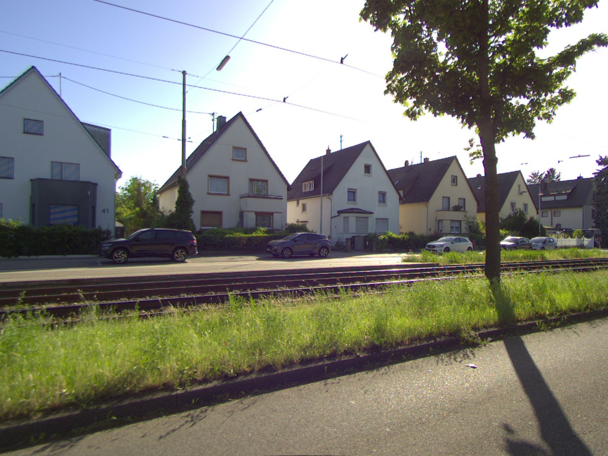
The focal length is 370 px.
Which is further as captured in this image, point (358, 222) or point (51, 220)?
point (358, 222)

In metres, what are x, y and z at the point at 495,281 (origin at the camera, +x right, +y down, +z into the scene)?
(3.78, 1.00, 7.33)

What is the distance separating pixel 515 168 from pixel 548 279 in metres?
50.7

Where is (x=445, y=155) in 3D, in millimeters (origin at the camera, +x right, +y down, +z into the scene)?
(17375, -8559, 45892)

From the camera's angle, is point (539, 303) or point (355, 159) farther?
point (355, 159)

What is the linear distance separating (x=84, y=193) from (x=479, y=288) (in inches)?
989

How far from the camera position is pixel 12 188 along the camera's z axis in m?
23.8

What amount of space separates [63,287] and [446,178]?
140 ft

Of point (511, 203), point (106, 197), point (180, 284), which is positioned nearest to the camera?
point (180, 284)

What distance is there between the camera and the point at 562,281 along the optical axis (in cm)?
864

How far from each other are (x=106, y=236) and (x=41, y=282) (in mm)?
12307

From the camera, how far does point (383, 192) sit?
3984 cm

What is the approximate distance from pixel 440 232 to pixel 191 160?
23091mm

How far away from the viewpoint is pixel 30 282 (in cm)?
972

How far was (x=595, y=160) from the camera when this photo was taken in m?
58.7

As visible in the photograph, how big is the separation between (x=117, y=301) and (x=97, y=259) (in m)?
12.8

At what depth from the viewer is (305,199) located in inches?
1584

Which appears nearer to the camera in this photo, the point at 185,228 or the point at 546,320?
the point at 546,320

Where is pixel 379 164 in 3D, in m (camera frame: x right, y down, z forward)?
(7.91, -6.39, 39.29)

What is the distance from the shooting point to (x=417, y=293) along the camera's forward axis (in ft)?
20.8

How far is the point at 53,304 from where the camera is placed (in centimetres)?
789

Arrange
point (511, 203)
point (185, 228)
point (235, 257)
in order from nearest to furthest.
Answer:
point (235, 257) < point (185, 228) < point (511, 203)

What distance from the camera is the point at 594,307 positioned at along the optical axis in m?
7.13
